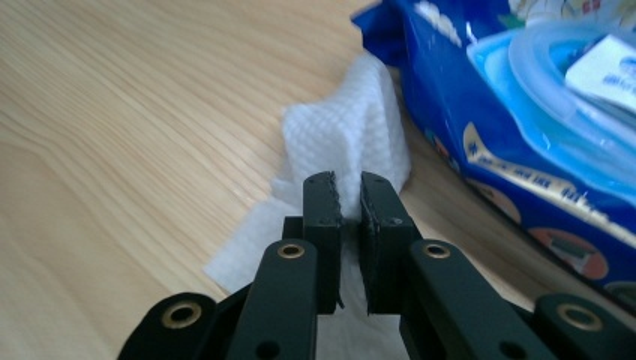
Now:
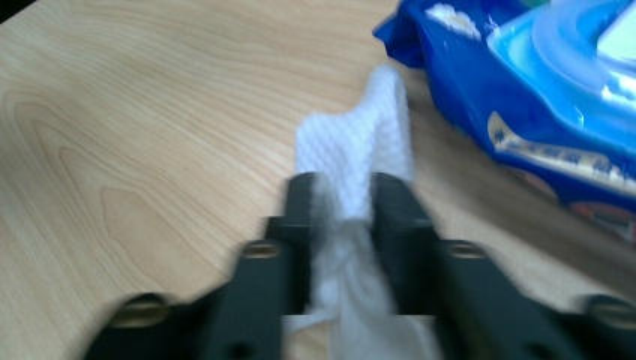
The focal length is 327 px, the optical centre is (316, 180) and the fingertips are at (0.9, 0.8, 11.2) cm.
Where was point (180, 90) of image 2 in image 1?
[116, 41]
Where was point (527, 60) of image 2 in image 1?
[502, 78]
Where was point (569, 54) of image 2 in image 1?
[542, 80]
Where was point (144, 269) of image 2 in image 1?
[29, 249]
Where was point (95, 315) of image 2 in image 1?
out of view
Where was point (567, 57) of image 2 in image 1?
[541, 82]
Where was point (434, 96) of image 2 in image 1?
[407, 97]
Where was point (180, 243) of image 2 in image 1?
[88, 222]
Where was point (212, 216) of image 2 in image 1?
[135, 194]
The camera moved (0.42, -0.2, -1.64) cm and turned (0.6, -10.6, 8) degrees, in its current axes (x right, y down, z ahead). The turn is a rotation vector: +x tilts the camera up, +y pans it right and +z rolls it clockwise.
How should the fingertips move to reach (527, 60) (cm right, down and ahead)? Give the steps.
Same point in image 1: (502, 78)
Lens distortion: small
Corrected for the turn = (502, 78) rotated by (-0.6, 10.6, -8) degrees = (572, 36)
Shift in x = 572 - 527 = 45 px
Pixels from centre = 572 - 316 = 256 px
Depth = (focal length * move right - pixels from centre * move ahead) / shift = (327 * 0.42 - 256 * (-1.64)) / 45 = (137.34 - (-419.84)) / 45 = 557.18 / 45 = 12.4 cm
Right of the camera = (x - centre x) * depth / focal length = (527 - 316) * 12.4 / 327 = 8.0 cm
Down from the camera = (y - centre y) * depth / focal length = (60 - 180) * 12.4 / 327 = -4.6 cm
Offset = (right, down, depth) - fingertips = (8.0, -4.6, 12.4) - (0.9, 0.8, 11.2) = (7.1, -5.4, 1.2) cm
Between the fingers? no
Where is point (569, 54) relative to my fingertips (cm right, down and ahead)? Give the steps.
Same point in image 1: (542, 80)
Lens distortion: small
Corrected for the turn = (542, 80) rotated by (-0.6, 10.6, -8) degrees = (624, 28)
Shift in x = 624 - 569 = 55 px
Pixels from centre = 624 - 316 = 308 px
Depth = (focal length * move right - pixels from centre * move ahead) / shift = (327 * 0.42 - 308 * (-1.64)) / 55 = (137.34 - (-505.12)) / 55 = 642.46 / 55 = 11.7 cm
Right of the camera: about 9.2 cm
Down from the camera: about -4.6 cm
Offset = (right, down, depth) - fingertips = (9.2, -4.6, 11.7) - (0.9, 0.8, 11.2) = (8.3, -5.4, 0.5) cm
Between the fingers? no
